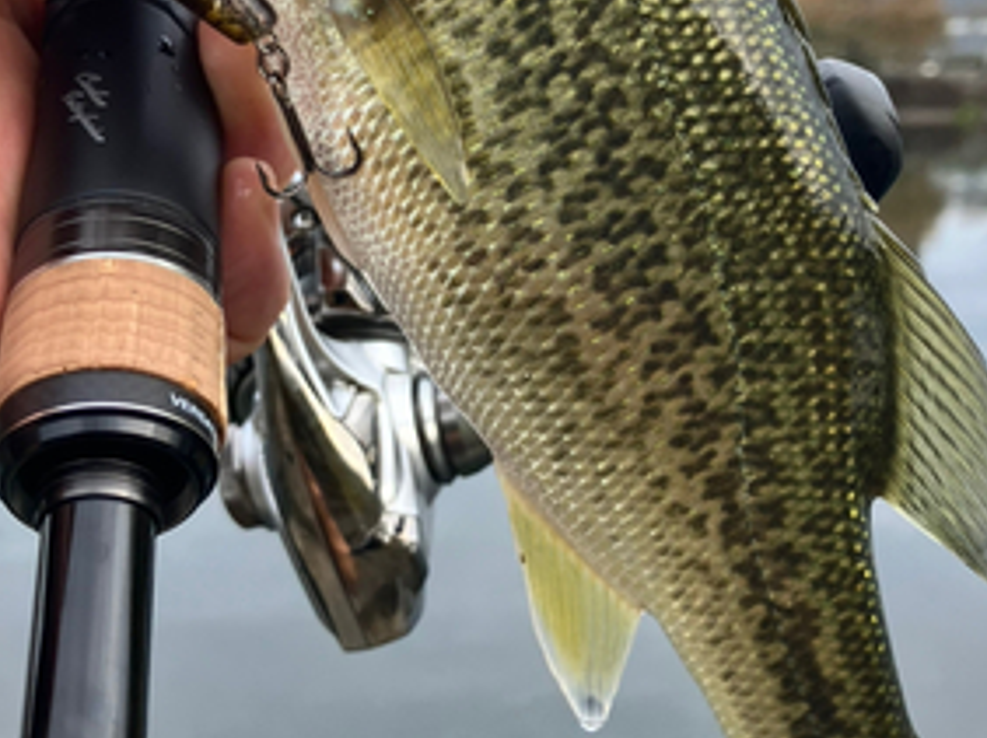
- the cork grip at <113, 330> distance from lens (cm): 25.3
